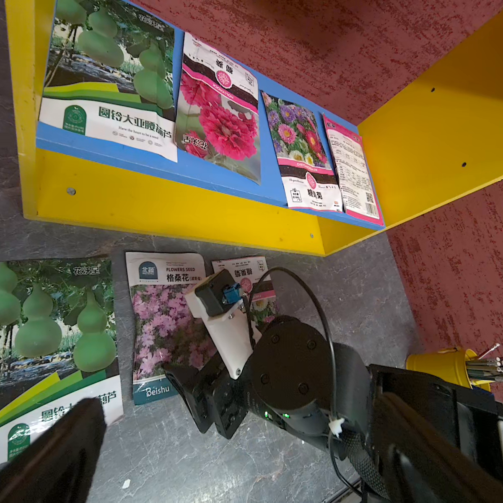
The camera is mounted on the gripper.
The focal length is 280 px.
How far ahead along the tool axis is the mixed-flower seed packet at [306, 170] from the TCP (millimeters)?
Around 337 millimeters forward.

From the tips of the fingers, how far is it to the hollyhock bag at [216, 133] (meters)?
About 0.28 meters.

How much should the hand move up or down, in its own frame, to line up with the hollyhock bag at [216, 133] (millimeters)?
The gripper should go 54 millimeters up.

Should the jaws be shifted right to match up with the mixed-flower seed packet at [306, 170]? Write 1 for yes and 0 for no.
1

